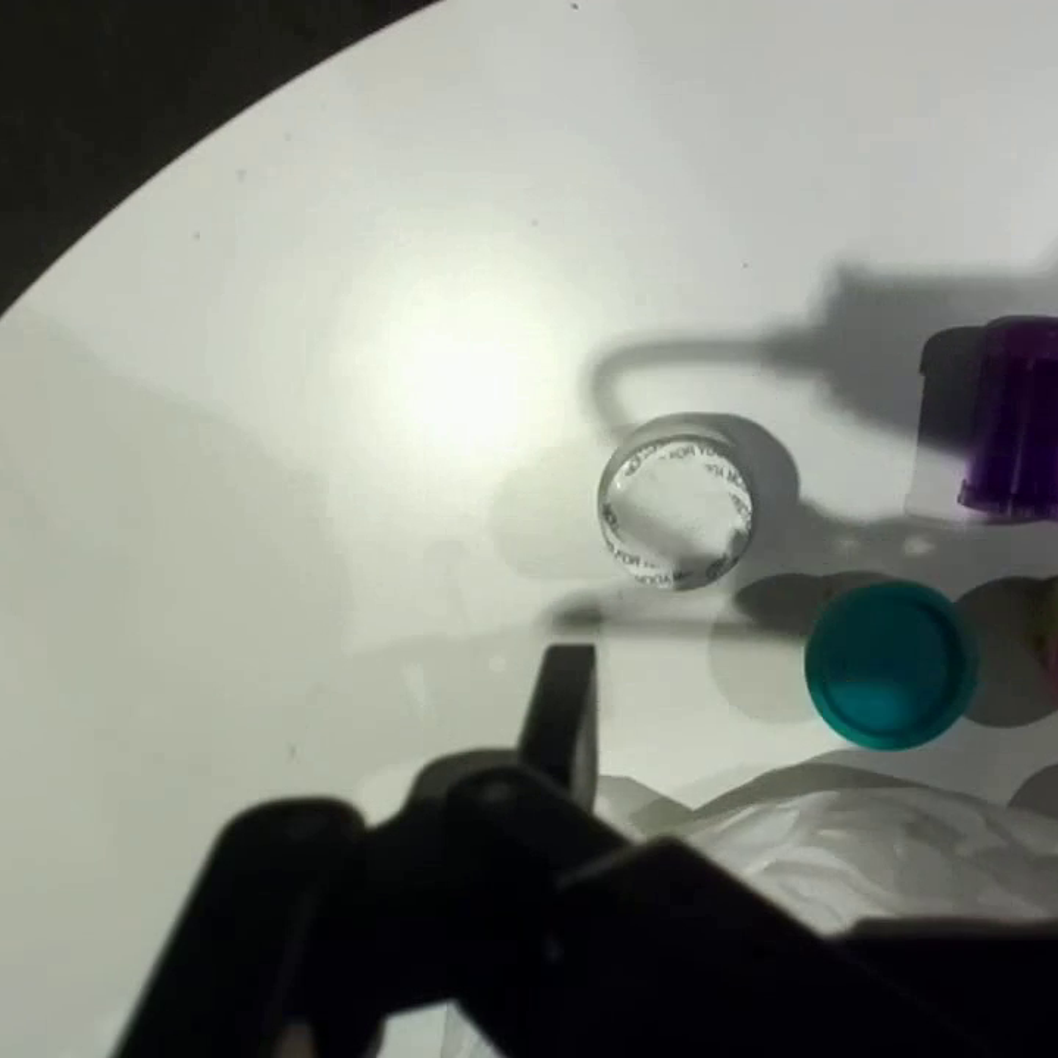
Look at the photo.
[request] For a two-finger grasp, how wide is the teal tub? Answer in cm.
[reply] ~4.9 centimetres
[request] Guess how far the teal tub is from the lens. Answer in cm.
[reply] ~32.0 centimetres
